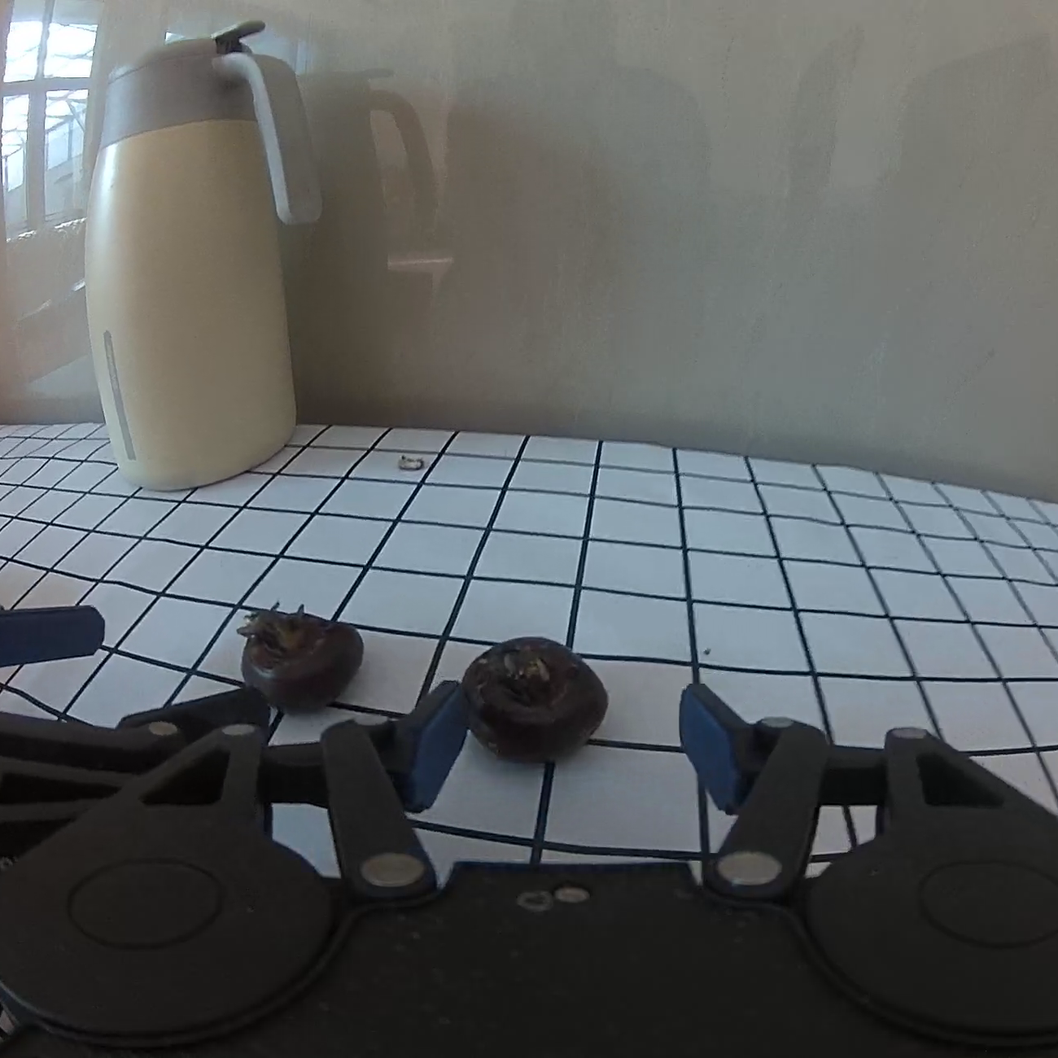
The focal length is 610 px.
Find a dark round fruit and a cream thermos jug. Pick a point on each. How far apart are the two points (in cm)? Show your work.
Dark round fruit: at (535, 699), depth ≈ 17.3 cm
Cream thermos jug: at (205, 119), depth ≈ 21.8 cm
Gap across the image ≈ 33.3 cm
Depth gap = 21.8 - 17.3 = 4.5 cm
Distance = sqrt(gap across the image^2 + depth gap^2) = sqrt(33.3^2 + 4.5^2) = 33.6 cm
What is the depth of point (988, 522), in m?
0.331
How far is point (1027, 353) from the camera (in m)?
0.334
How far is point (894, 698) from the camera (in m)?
0.207
